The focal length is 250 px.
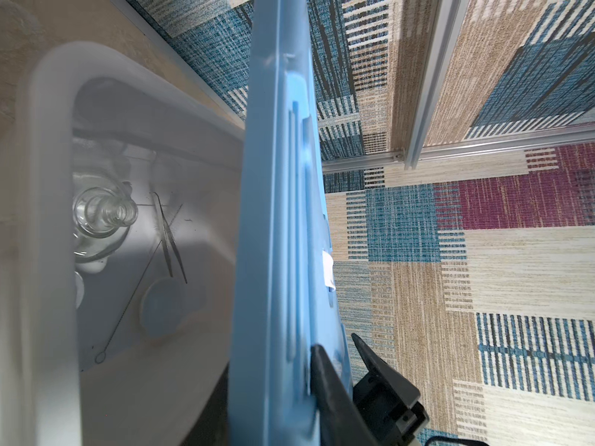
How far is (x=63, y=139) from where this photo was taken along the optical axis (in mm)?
86

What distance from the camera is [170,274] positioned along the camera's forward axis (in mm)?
337

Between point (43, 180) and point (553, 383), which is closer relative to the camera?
point (43, 180)

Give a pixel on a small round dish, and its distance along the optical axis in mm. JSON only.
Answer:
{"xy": [161, 305], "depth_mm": 322}

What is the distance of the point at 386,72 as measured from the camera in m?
0.472

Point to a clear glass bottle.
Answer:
(103, 212)

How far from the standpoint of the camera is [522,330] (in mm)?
660

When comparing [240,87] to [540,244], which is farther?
[540,244]

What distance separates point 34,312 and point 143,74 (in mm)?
108

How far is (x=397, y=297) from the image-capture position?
2.478ft

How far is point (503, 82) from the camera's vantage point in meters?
0.497

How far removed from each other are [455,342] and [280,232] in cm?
80.8

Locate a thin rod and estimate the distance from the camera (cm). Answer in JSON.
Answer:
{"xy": [128, 304], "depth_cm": 27.8}

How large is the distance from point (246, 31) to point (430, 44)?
0.875 ft

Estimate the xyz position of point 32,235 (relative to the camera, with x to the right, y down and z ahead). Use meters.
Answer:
(-0.089, 0.004, 0.078)

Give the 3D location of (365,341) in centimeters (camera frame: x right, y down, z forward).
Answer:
(19.8, 32.6, 76.6)

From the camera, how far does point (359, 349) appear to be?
28.2cm

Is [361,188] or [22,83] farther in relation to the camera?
[361,188]

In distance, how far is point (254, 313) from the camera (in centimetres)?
6.6

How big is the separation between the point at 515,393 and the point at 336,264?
506 mm
